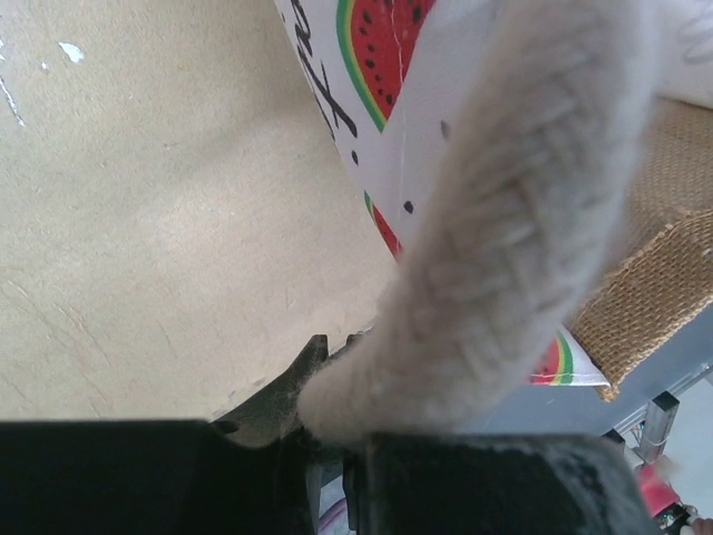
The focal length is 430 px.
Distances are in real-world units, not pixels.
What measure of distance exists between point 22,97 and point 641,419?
0.948 m

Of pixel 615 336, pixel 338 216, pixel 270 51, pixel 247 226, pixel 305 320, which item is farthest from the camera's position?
pixel 305 320

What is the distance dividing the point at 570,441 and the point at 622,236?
0.160 m

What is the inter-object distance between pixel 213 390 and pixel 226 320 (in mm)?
61

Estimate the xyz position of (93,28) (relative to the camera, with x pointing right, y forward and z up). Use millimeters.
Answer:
(-99, 157, 89)

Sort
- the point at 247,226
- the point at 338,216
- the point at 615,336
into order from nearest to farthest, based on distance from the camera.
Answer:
the point at 615,336 → the point at 247,226 → the point at 338,216

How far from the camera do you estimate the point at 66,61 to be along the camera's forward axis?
159 millimetres

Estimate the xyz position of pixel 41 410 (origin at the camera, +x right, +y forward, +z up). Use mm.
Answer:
(-180, 241, -78)

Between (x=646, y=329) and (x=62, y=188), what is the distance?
0.771 ft

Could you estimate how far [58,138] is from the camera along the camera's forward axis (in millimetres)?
172

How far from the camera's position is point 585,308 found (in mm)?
164

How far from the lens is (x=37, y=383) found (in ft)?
0.756

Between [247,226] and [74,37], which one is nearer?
[74,37]

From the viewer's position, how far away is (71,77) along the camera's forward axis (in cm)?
16.2

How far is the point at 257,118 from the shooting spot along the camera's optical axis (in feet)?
0.657

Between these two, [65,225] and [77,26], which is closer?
[77,26]

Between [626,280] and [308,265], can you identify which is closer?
[626,280]

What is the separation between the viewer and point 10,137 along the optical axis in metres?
0.165

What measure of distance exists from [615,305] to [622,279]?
1.1 centimetres

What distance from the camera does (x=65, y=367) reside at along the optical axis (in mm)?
232

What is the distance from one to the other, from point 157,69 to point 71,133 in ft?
0.141

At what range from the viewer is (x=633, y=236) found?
16.5 centimetres

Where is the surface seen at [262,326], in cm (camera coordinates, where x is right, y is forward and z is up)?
(-6.3, 27.5, -3.5)
